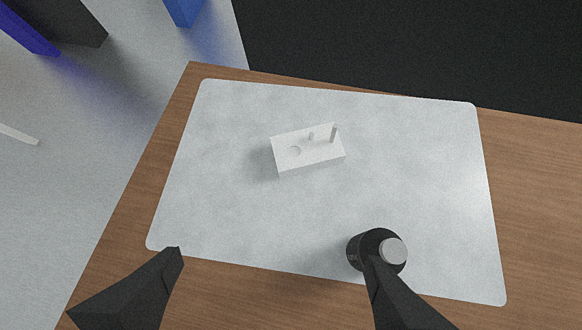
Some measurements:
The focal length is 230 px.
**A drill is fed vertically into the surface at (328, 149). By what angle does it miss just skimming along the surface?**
~90 degrees

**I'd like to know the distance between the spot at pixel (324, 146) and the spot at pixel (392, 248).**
~224mm

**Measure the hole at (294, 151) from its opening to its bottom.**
~5mm

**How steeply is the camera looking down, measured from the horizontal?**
~69 degrees

